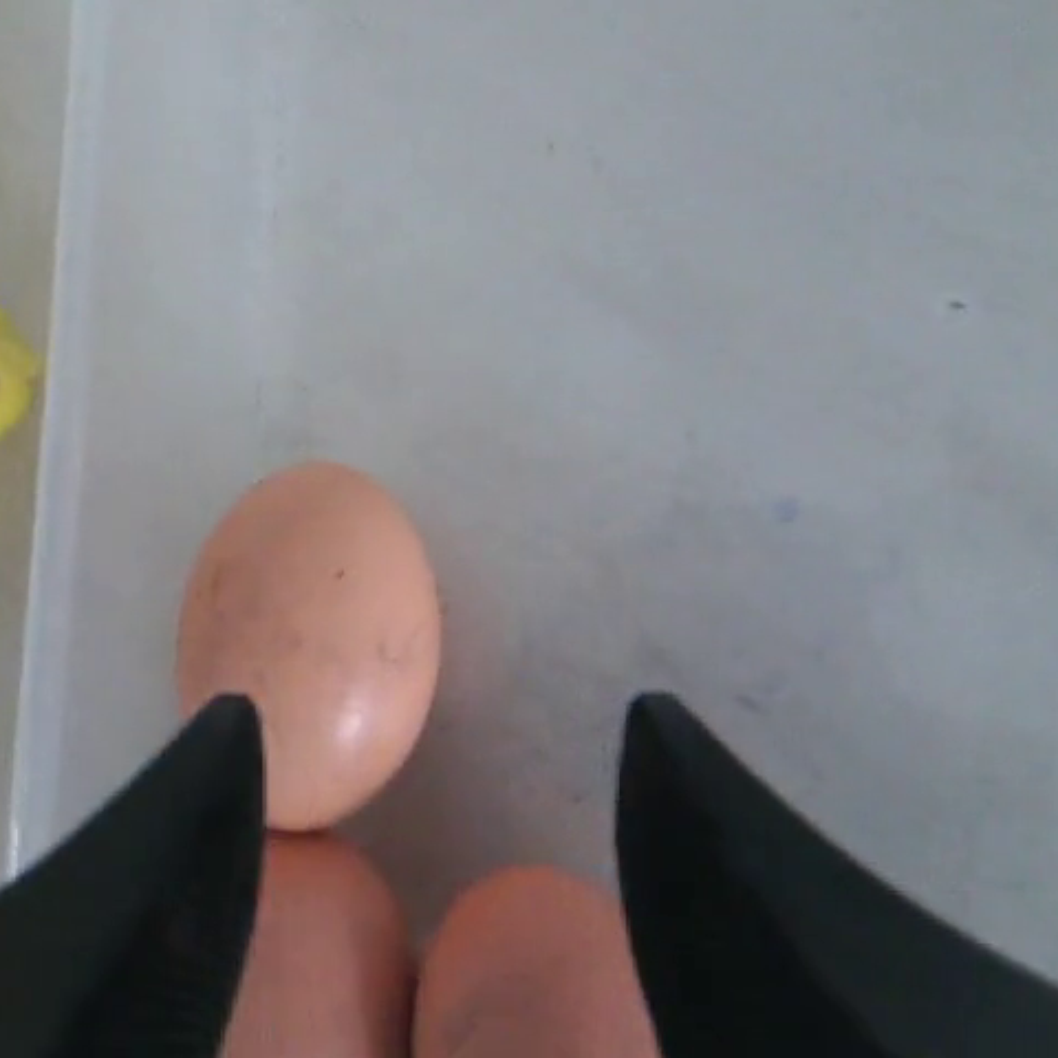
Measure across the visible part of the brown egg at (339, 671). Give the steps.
Real span: about 4.7 cm
Edge pixels: (224, 519), (404, 756)
Span in the image = sqrt((404 - 224)^2 + (756 - 519)^2) = 298 px
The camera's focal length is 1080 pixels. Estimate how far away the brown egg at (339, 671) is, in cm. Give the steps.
Distance from the camera = focal length * real span / span in the image = 1080 * 4.7 / 298 = 17.0 cm
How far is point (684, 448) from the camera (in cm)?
19.7
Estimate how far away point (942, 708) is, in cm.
18.1
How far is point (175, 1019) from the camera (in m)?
0.090
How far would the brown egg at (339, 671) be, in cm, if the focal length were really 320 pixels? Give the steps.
Distance from the camera = focal length * real span / span in the image = 320 * 4.7 / 298 = 5.0 cm
